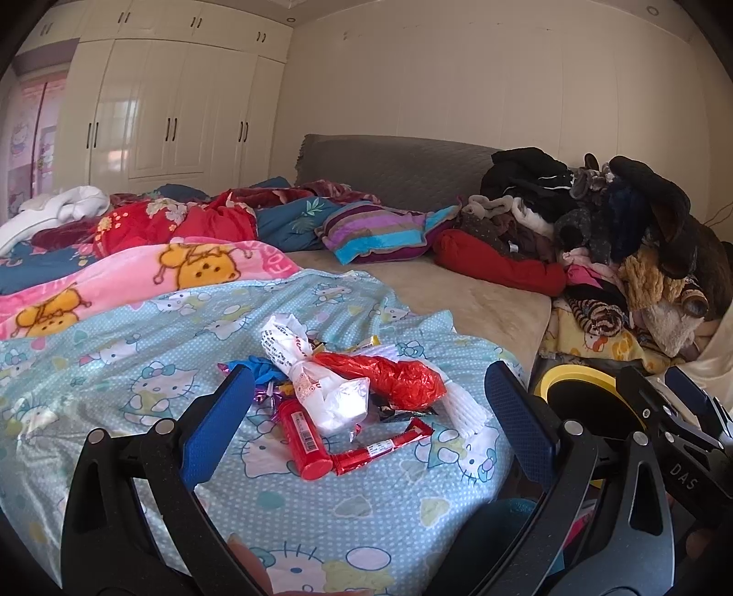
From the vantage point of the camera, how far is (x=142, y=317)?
0.40m

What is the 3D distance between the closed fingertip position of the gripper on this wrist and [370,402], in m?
0.22

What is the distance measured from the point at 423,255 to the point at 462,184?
0.72m

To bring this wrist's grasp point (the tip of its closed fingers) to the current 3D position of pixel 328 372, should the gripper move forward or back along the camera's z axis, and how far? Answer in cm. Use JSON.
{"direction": "forward", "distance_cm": 15.0}

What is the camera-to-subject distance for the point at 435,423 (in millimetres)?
304

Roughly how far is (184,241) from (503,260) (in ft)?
3.19

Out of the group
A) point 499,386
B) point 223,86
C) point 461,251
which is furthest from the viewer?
point 223,86

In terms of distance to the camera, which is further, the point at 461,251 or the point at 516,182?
the point at 516,182

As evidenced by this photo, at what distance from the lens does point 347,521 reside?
0.18 metres

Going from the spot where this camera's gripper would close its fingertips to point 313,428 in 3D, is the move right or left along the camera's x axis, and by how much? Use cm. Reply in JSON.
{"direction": "left", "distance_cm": 5.2}

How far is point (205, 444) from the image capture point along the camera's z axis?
0.07 m

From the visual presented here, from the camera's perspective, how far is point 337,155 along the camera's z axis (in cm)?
200.9

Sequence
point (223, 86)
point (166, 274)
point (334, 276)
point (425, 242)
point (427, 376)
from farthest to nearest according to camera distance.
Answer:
1. point (223, 86)
2. point (425, 242)
3. point (334, 276)
4. point (166, 274)
5. point (427, 376)

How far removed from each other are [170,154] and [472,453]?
2.91 metres

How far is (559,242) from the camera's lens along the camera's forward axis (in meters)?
0.87

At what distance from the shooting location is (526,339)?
57.3 centimetres

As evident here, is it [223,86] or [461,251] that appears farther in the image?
[223,86]

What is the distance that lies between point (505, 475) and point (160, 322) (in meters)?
0.59

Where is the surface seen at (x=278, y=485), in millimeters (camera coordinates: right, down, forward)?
(-80, 176, 205)

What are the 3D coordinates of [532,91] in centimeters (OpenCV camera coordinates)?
(106.9, -128.9, 123.0)

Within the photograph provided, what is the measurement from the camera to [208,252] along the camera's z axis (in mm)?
550

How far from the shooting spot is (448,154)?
1.56m

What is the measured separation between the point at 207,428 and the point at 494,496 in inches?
13.49

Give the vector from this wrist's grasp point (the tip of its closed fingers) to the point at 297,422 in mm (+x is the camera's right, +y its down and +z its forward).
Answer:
(-69, 96, 125)

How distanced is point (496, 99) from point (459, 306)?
5.313ft

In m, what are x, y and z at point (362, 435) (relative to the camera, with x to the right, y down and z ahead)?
(-0.004, 0.156, 0.278)

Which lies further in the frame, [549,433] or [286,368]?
[286,368]
